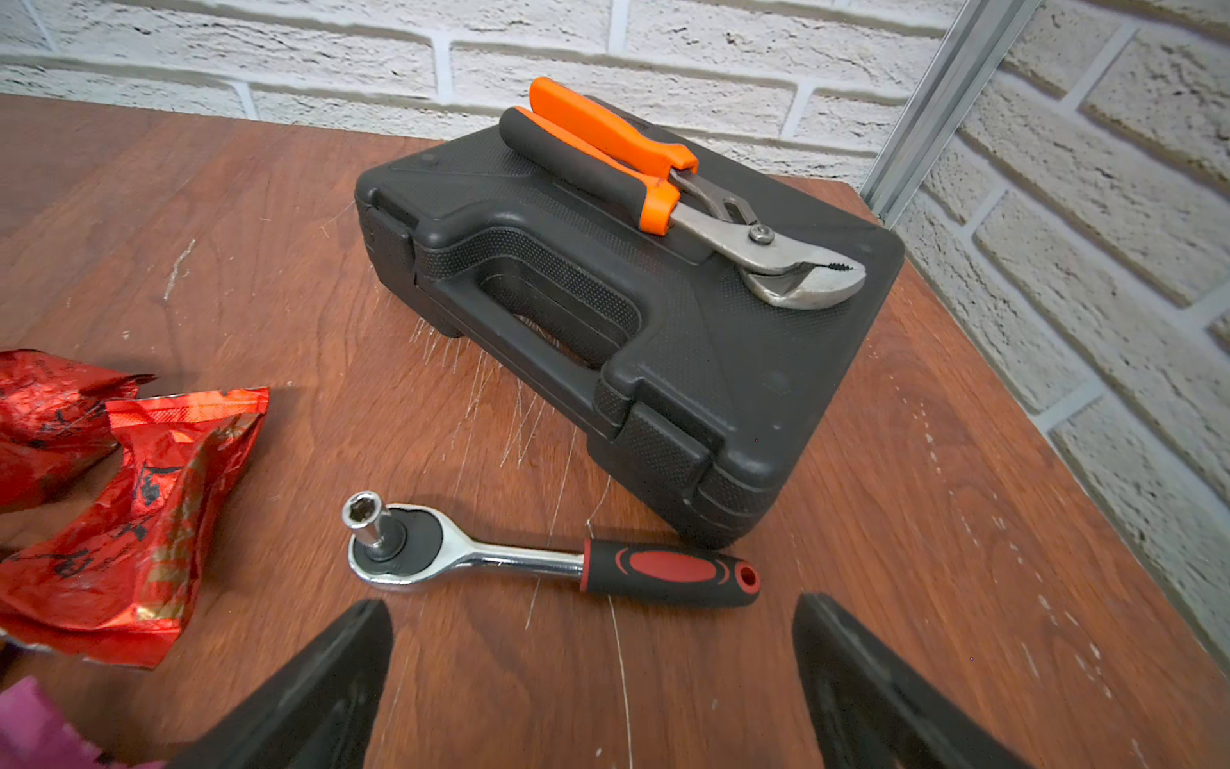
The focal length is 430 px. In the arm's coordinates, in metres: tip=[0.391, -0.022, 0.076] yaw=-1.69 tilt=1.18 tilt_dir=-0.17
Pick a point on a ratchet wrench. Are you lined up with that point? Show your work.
Ratchet wrench: at (407, 546)
Going straight down, the gripper lands at: (580, 676)
Gap right in the picture ~ -0.061 m
Gap up in the picture ~ 0.033 m
Picture right, in the arm's axes = (cos(yaw), sin(yaw)) = (cos(-1.69), sin(-1.69)) = (-0.119, -0.993)
Picture up, in the arm's axes = (-sin(yaw), cos(yaw)) = (0.993, -0.119)
Move = gap right * picture right + gap up * picture up = -0.061 * (-0.119, -0.993) + 0.033 * (0.993, -0.119) = (0.040, 0.057) m
Goal = tip + move = (0.391, -0.022) + (0.040, 0.057) = (0.431, 0.035) m
Length of the move = sqrt(0.040**2 + 0.057**2) = 0.070 m
Lined up (within 0.02 m)? 0.070 >= 0.02, so no
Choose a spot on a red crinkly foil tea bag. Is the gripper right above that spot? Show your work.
Red crinkly foil tea bag: at (96, 591)
Going straight down, the gripper lands at: (580, 676)
Gap right in the picture ~ -0.148 m
Gap up in the picture ~ 0.016 m
Picture right, in the arm's axes = (cos(yaw), sin(yaw)) = (cos(-1.69), sin(-1.69)) = (-0.119, -0.993)
Picture up, in the arm's axes = (-sin(yaw), cos(yaw)) = (0.993, -0.119)
Move = gap right * picture right + gap up * picture up = -0.148 * (-0.119, -0.993) + 0.016 * (0.993, -0.119) = (0.034, 0.145) m
Goal = tip + move = (0.391, -0.022) + (0.034, 0.145) = (0.425, 0.123) m
Length of the move = sqrt(0.034**2 + 0.145**2) = 0.149 m
Lined up (within 0.02 m)? 0.149 >= 0.02, so no
